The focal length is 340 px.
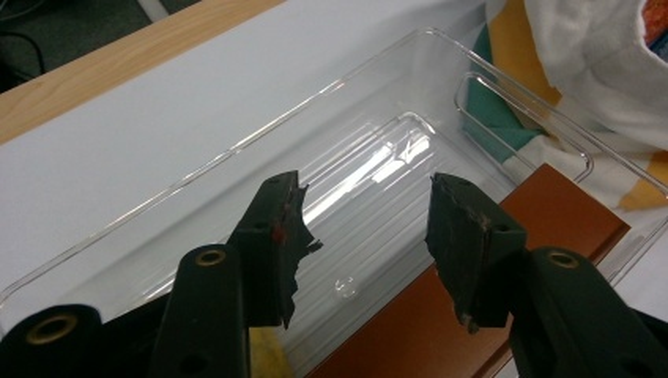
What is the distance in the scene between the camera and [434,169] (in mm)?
249

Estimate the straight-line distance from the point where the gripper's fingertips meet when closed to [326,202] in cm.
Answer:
12.9

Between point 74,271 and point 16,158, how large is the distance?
0.120 metres

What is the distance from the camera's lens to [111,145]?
0.271m

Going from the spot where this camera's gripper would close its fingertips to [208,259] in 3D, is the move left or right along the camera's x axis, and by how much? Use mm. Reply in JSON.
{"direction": "left", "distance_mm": 37}

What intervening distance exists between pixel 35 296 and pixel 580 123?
1.021ft

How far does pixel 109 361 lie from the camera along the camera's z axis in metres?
0.062

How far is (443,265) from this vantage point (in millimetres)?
94

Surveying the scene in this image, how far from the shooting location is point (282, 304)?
82 millimetres

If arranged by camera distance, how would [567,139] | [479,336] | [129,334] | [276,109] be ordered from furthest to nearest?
[276,109]
[567,139]
[479,336]
[129,334]

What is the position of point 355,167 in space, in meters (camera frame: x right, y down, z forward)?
(0.016, -0.016, 0.253)

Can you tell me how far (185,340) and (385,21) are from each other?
334 mm

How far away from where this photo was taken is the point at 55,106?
0.320m

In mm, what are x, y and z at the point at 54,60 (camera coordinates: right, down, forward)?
(-1026, -473, 1245)

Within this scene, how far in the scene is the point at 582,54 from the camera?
0.156 metres

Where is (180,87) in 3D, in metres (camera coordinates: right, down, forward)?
(-0.134, -0.089, 0.296)

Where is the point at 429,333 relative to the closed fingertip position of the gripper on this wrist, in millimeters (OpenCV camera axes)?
(30, 52, 29)

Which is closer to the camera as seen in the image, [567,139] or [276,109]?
[567,139]

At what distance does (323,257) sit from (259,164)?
0.287ft

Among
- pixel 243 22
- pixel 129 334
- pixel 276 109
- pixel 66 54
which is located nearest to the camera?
pixel 129 334

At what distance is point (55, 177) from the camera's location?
260mm

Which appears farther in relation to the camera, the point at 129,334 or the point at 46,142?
the point at 46,142

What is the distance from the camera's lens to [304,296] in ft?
0.697

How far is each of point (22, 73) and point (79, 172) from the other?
54.52 inches

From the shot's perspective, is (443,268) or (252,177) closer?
(443,268)

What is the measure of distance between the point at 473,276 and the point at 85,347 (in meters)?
0.075

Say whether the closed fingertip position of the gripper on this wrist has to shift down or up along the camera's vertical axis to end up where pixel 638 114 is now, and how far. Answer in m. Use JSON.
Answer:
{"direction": "up", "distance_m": 0.044}
